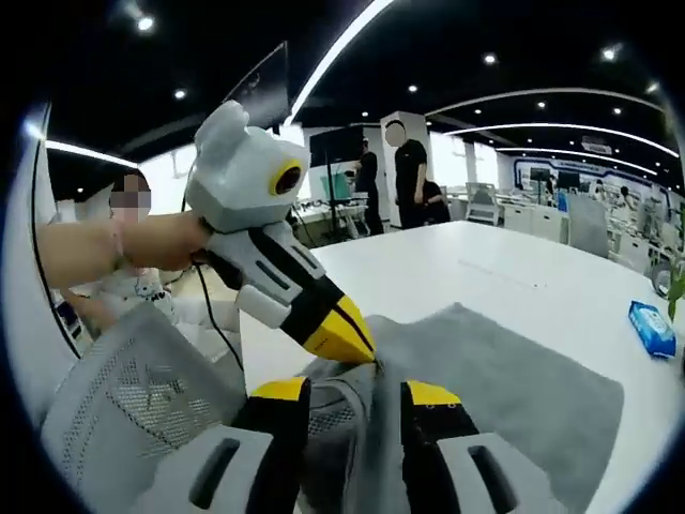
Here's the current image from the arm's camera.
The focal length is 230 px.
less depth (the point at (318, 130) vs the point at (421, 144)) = point at (421, 144)
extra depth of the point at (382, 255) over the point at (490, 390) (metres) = 0.49
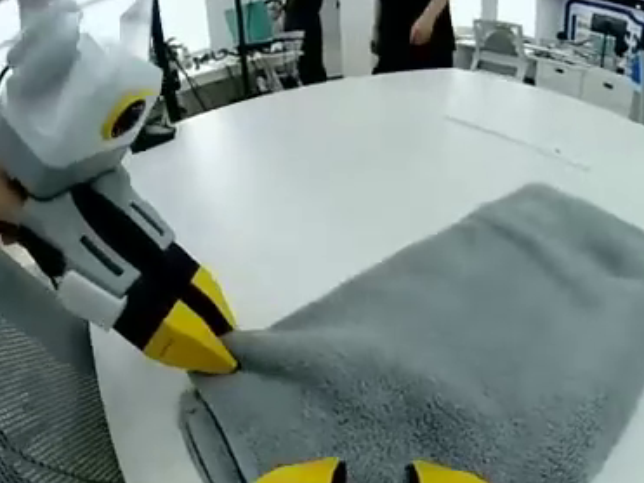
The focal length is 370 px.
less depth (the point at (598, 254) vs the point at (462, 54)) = point at (598, 254)
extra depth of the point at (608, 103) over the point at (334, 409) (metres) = 1.54
